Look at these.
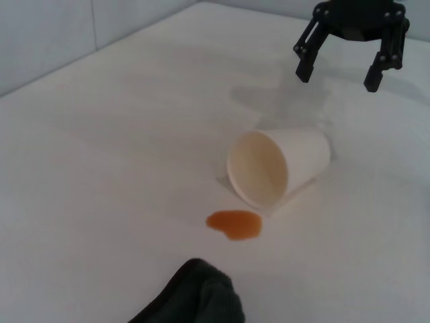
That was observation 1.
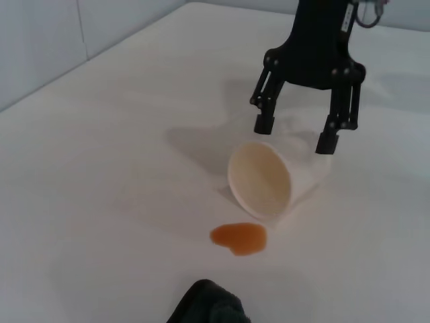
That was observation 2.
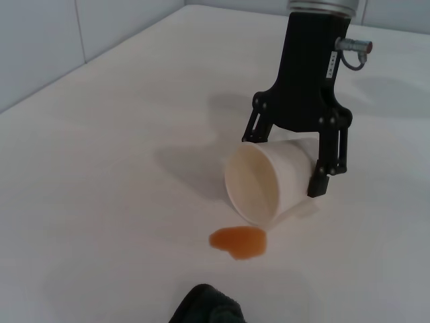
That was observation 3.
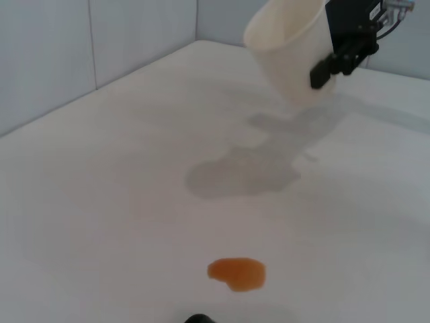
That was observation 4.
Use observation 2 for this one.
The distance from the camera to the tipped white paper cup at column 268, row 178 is 37.2 cm.
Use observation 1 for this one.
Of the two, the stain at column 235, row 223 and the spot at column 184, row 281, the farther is the stain at column 235, row 223.
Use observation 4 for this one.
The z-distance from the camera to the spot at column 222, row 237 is 38.2 cm.
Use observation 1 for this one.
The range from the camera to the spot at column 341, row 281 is 31.4 cm.
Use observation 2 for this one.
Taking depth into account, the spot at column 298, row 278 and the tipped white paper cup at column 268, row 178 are 9.3 cm apart.
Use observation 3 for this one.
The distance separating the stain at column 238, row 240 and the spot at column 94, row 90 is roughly 33.0 cm.
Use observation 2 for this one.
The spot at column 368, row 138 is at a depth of 48.3 cm.
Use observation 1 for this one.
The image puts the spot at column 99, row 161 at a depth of 41.7 cm.
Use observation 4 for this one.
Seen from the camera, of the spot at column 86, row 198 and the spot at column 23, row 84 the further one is the spot at column 23, row 84.
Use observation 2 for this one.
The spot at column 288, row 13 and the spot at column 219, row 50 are 25.1 cm apart.
